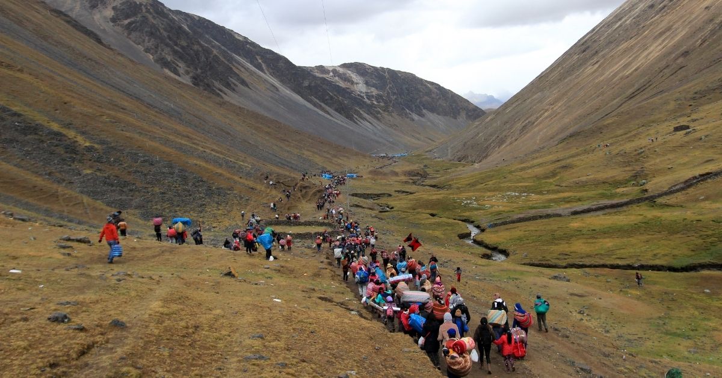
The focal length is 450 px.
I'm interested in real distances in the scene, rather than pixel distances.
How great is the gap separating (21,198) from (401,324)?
41472 millimetres

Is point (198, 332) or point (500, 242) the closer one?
point (198, 332)

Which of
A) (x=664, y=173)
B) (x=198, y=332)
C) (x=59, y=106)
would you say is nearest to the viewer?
(x=198, y=332)

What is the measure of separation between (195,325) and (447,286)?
64.1ft

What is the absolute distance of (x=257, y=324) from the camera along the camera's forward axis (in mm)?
16094

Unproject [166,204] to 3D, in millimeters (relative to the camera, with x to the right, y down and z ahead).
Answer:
(-23040, 1822, 52969)

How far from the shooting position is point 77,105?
219ft

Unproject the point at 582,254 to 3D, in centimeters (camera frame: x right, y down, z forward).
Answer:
(2478, 738, 5000)

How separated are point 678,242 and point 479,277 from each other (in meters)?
24.2

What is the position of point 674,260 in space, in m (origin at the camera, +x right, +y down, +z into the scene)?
(30.71, 7.05, 43.75)

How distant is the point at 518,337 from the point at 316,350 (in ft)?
27.7

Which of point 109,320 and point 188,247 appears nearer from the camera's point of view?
point 109,320

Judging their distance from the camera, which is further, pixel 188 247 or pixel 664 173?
pixel 664 173

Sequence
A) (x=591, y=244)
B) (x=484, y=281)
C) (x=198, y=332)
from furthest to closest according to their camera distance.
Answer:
(x=591, y=244)
(x=484, y=281)
(x=198, y=332)

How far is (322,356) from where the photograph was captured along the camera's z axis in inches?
567

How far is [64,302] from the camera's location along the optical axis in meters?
13.8

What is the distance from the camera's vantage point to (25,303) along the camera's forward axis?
526 inches

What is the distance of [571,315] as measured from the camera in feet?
104

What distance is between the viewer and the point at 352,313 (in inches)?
816

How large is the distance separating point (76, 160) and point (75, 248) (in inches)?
1436

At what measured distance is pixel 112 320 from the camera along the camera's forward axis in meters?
13.2

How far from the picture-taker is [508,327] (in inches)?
705

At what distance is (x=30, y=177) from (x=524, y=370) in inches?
1985
